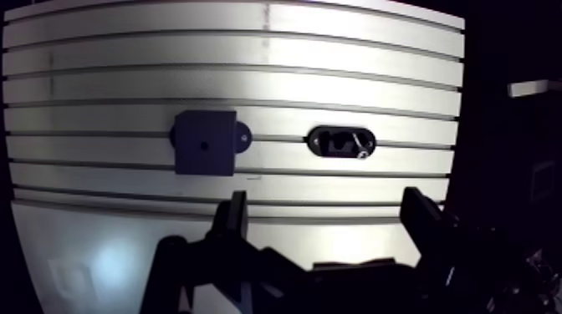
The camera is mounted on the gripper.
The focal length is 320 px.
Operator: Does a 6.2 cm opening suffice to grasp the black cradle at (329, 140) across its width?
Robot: Yes
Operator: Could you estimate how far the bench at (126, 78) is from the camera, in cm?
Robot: 42.9 cm
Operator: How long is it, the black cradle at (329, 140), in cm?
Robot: 10.8 cm
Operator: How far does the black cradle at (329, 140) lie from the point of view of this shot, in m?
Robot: 0.447 m
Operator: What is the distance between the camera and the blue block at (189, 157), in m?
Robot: 0.393 m
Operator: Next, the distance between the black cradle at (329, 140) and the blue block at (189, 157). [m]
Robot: 0.193 m
